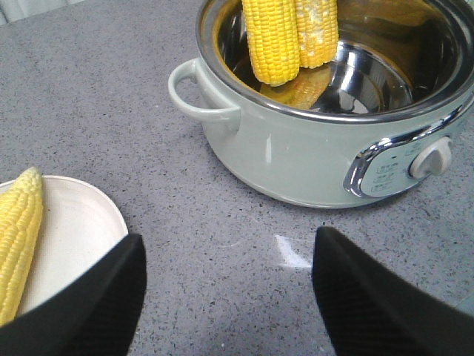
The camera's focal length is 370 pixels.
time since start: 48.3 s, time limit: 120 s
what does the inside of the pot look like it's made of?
it looks like shiny metal, probably stainless steel.
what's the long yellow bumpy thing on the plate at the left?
it looks like an ear of corn.
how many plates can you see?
there's one plate in view.
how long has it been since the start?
48.3 seconds
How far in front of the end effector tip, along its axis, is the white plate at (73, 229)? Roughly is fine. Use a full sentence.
For the fingertips to be even with the white plate at (73, 229), the arm must advance 20 centimetres.
